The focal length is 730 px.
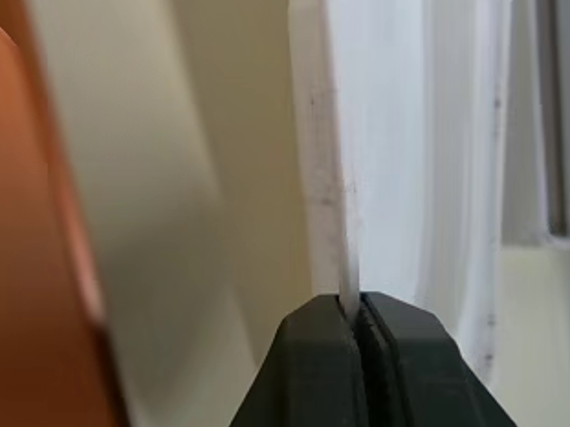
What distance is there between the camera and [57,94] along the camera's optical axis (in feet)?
0.314

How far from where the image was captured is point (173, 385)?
4.16 inches

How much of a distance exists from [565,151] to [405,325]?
180mm

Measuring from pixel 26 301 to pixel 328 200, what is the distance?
0.047 metres

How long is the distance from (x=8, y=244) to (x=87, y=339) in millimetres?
17

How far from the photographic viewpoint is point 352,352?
0.252 ft

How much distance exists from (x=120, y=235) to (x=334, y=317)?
0.105ft

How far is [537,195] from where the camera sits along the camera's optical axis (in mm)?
225

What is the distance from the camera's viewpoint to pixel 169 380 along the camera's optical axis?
0.105 metres

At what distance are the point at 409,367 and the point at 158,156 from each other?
0.053 metres

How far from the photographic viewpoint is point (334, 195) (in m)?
0.111

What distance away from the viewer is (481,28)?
171mm

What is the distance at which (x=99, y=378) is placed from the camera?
9.5 centimetres

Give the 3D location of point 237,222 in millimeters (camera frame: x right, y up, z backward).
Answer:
(-8, -2, -120)

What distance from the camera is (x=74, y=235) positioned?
0.095 m

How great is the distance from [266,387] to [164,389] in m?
0.034

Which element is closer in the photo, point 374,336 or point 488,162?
point 374,336

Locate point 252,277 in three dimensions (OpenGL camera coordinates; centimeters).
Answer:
(-0.5, -1.1, -12.2)

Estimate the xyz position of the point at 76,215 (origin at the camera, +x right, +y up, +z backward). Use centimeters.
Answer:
(-2.7, 0.0, -9.5)
